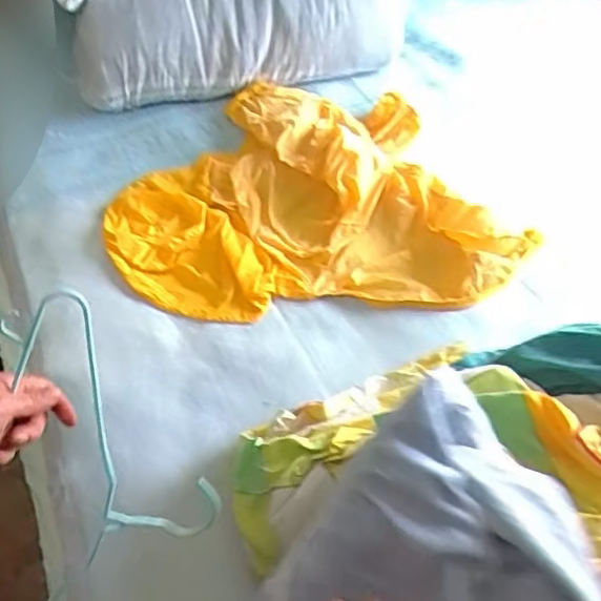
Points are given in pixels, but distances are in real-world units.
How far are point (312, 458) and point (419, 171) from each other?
542mm

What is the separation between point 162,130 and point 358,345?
0.57 meters

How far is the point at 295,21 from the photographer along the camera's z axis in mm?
1187

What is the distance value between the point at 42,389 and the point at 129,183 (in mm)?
606

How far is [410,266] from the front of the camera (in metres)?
0.92

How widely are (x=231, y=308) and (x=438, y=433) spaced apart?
437mm

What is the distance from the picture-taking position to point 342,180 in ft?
3.14

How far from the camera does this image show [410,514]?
0.49 meters

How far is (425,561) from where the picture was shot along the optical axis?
18.55 inches

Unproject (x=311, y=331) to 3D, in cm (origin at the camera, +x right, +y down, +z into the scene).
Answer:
(1.6, 4.4, 86.7)

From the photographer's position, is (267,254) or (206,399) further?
(267,254)

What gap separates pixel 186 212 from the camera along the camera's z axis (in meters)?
0.99

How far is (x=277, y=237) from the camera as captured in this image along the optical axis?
94.7 centimetres

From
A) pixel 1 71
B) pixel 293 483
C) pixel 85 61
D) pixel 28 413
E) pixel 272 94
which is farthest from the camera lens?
pixel 1 71

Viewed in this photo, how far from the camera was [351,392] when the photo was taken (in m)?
0.74

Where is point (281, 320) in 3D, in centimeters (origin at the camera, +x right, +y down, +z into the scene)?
(-2.8, 2.9, 88.4)

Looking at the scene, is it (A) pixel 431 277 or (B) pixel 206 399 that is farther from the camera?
(A) pixel 431 277

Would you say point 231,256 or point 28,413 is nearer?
point 28,413

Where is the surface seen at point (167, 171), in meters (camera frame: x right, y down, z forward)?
(-0.228, -0.221, 1.054)

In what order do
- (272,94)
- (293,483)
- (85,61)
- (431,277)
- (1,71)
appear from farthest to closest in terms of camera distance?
(1,71)
(85,61)
(272,94)
(431,277)
(293,483)

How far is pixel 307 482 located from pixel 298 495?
0.01m

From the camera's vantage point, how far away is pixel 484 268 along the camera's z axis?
0.89m

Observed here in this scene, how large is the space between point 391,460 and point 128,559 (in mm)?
352
